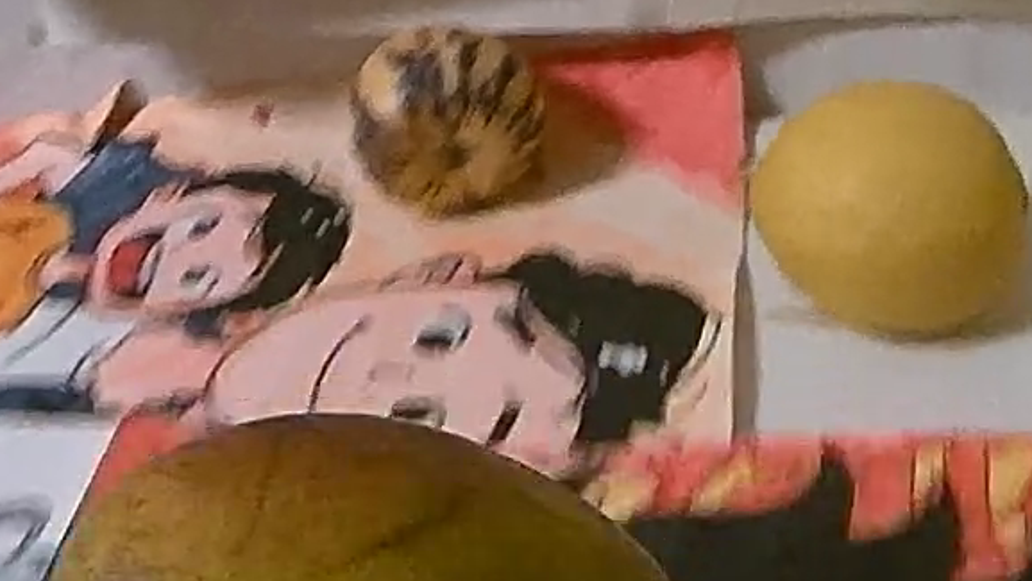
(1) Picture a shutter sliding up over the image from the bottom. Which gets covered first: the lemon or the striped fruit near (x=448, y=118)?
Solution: the lemon
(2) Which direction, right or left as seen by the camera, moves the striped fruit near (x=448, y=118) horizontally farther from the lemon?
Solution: left
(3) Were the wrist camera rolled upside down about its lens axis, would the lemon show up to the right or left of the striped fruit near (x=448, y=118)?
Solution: left
